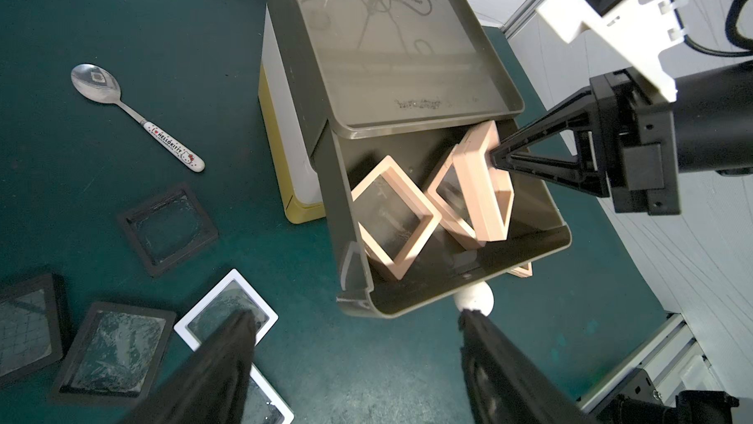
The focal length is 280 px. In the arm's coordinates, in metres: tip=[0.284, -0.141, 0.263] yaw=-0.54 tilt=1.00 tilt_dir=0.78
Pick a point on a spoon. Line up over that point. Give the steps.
Spoon: at (95, 83)
Where the gripper would land: (275, 327)
Gap right in the image ≈ -0.232 m
Gap up in the image ≈ 0.231 m
Image right, in the arm's axes = (cos(yaw), sin(yaw)) = (cos(-0.54), sin(-0.54)) = (0.858, -0.514)
Image up, in the arm's axes = (-sin(yaw), cos(yaw)) = (0.514, 0.858)
Move = gap right × image right + gap up × image up = -0.232 × (0.858, -0.514) + 0.231 × (0.514, 0.858) = (-0.080, 0.317) m
Goal = tip + move = (0.284, -0.141) + (-0.080, 0.317) = (0.204, 0.176) m
Distance to move = √((-0.080)² + 0.317²) = 0.327 m
Lined up already (within 0.02 m)? 0.327 ≥ 0.02, so no
